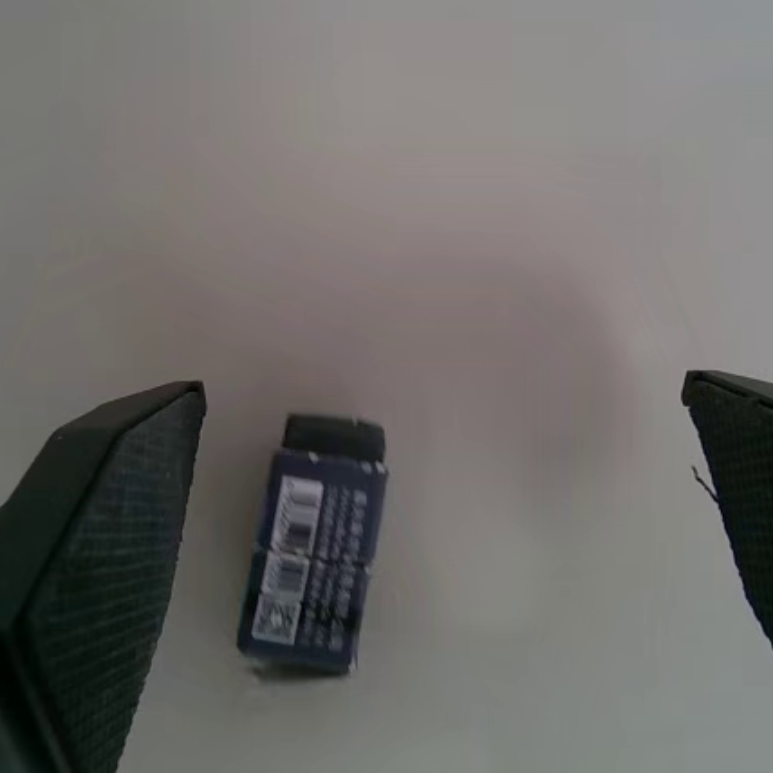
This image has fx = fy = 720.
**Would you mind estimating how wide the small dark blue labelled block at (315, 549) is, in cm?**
1.5 centimeters

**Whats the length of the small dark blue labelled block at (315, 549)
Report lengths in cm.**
3.3 centimeters

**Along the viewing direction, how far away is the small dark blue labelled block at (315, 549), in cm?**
9.2 centimeters

